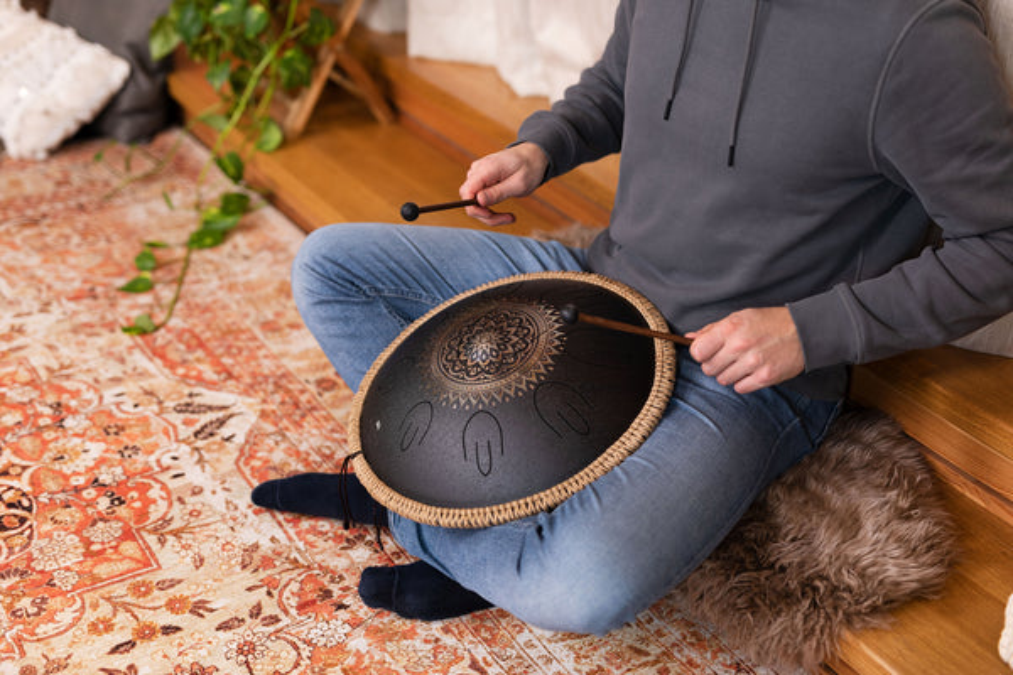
The camera is separated from the drum beater stick seen at (x=618, y=326) by 5.5 feet.
distance from the steel tongue drum seen at (x=509, y=400) to the blue jeans seen at (x=617, y=507) is roughly 0.6 feet
The distance separating the drum beater stick seen at (x=618, y=326) and the hoodie sleeve cuff seen at (x=826, y=329) is roughly 0.8 feet.
Of the black sock seen at (x=319, y=496) and the hoodie sleeve cuff seen at (x=826, y=329), the shallower in depth is the hoodie sleeve cuff.
In camera coordinates, the steel tongue drum has a depth of 5.7 feet.
The camera sees the blue jeans at a depth of 5.5 feet.
From the look of it, the point at (x=122, y=453) is 7.2 feet from the camera.
